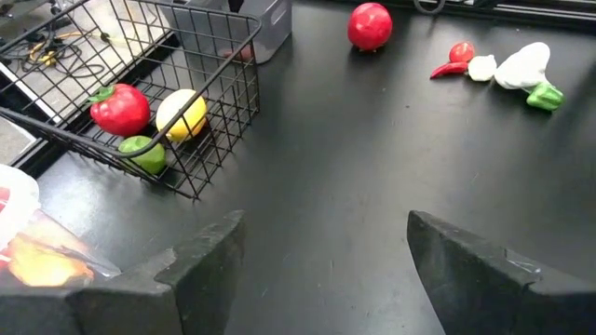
Prompt: Checking: how far is the green stem at column 106, row 91 from my camera right now? I need it in inches. No need to be exact.
Response: Around 15 inches.

Prompt: How far is the red chili pepper at column 452, row 68 to the red tomato at column 121, row 114? I need it in inches. No need to be exact.
Response: Around 18 inches.

